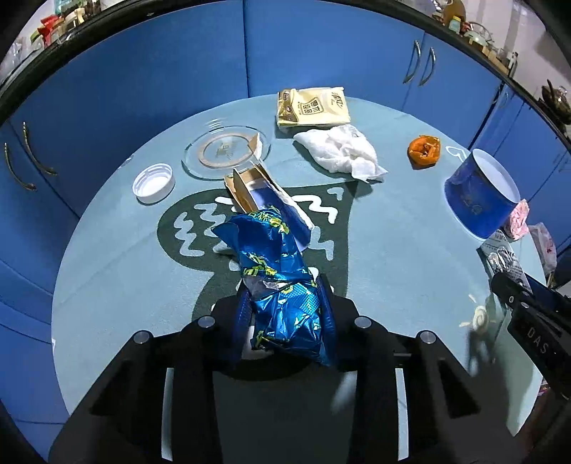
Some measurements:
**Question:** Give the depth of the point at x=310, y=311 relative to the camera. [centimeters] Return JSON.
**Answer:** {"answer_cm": 9.3}

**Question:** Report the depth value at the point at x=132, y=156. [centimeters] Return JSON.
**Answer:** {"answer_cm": 20.5}

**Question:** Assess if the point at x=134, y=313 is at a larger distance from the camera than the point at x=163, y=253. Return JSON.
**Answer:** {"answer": false}

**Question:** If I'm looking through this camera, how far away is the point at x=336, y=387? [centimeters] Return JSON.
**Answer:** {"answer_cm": 9.7}

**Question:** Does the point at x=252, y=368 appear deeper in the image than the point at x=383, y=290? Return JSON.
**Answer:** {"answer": false}

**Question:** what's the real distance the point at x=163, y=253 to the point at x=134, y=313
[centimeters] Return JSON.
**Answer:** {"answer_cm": 4.8}

